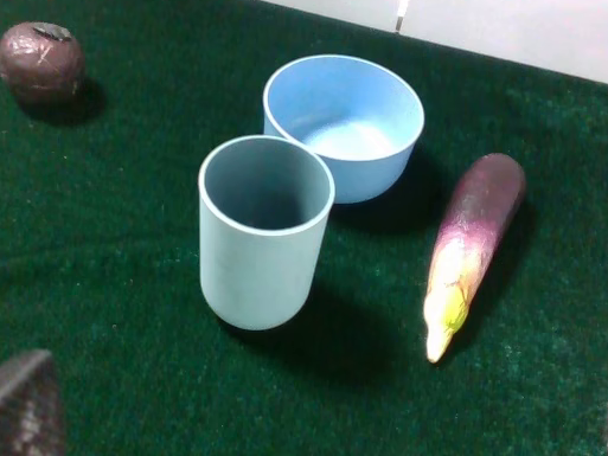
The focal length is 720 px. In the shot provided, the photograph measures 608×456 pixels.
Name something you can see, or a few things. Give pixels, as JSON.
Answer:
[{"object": "pale blue cup", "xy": [263, 229]}]

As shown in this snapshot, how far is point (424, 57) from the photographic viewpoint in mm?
663

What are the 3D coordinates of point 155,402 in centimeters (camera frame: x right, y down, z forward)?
(-8.0, 9.5, 39.9)

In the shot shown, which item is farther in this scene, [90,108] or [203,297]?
[90,108]

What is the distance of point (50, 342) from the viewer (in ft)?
1.366

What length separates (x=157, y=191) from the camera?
0.501m

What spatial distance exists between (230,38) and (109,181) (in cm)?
20.5

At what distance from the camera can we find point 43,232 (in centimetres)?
46.5

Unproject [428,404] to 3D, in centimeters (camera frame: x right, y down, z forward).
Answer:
(7.1, 10.1, 41.7)

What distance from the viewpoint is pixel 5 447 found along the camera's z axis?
0.097 m

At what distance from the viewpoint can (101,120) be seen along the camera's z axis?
1.781ft

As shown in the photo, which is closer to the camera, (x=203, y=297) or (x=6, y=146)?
(x=203, y=297)

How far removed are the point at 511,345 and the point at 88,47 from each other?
0.411 metres

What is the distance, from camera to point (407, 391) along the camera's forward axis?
42.1 centimetres

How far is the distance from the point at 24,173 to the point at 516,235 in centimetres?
34.5

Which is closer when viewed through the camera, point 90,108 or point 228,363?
point 228,363

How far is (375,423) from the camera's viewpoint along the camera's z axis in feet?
1.329

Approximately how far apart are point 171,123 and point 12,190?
0.411 ft
